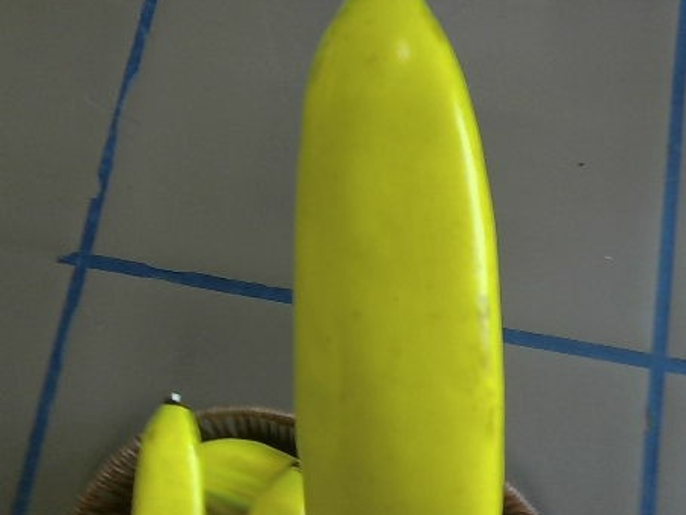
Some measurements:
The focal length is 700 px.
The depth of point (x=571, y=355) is 47.4 cm.
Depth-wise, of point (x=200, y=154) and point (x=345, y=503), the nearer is point (x=345, y=503).
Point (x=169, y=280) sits 49.0 cm from the camera.
